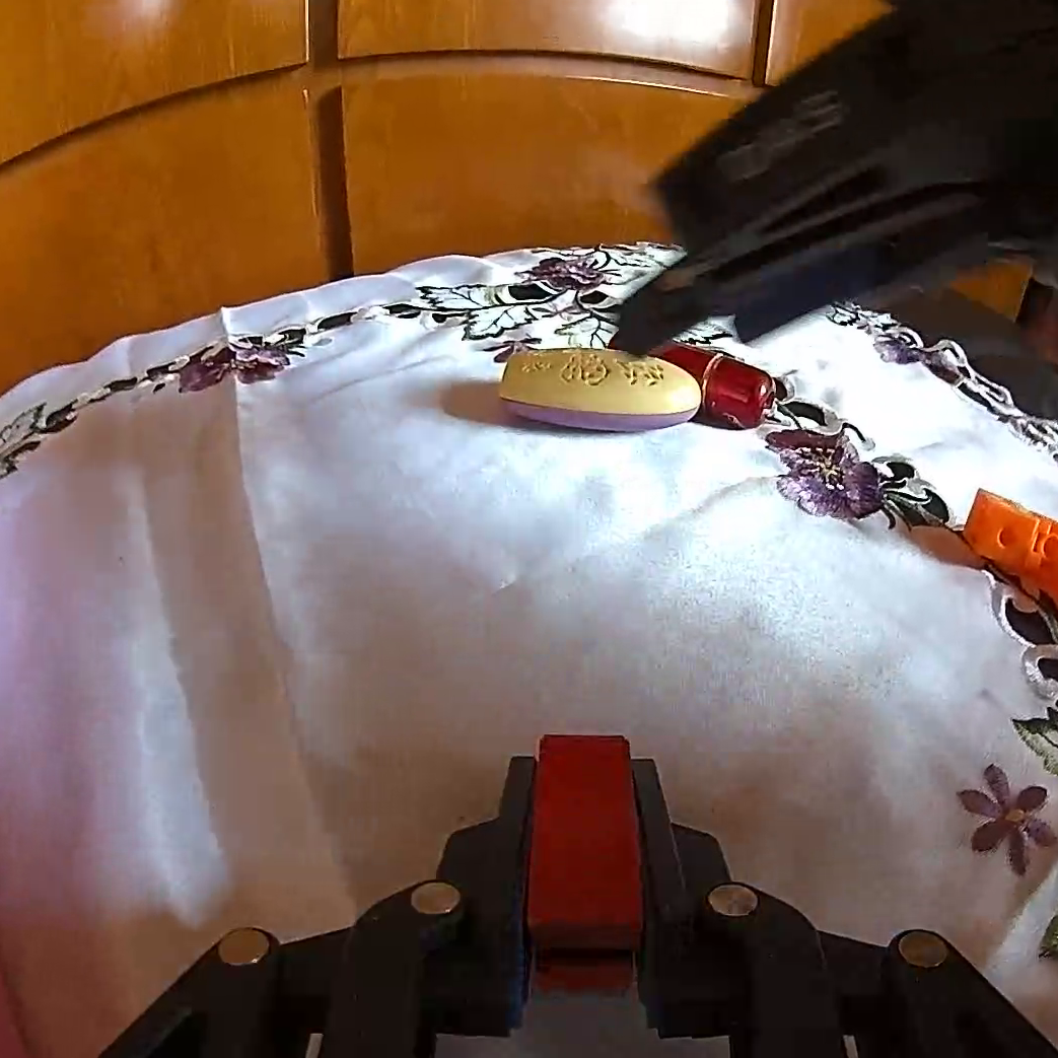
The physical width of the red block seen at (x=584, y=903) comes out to 16 mm.
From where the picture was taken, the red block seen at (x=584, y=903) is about 77 mm away.
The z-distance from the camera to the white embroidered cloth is 158 mm.
